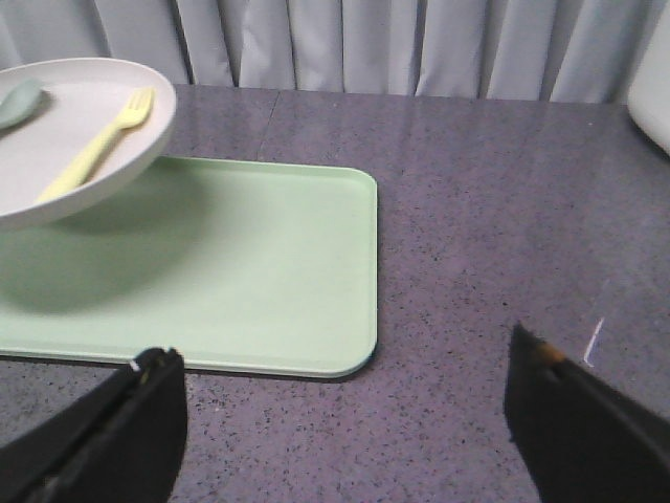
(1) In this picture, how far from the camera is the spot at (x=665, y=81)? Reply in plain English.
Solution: About 56.8 cm from the camera.
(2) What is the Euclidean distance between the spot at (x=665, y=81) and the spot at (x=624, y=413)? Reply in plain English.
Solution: roughly 61.7 cm
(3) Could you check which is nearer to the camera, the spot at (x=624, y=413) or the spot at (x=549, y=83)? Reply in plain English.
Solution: the spot at (x=624, y=413)
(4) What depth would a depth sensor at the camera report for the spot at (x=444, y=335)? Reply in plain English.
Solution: 38.1 cm, roughly.
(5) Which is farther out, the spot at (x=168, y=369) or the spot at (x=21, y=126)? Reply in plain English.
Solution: The spot at (x=21, y=126) is further away.
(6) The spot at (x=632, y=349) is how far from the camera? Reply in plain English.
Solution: 37.6 cm.
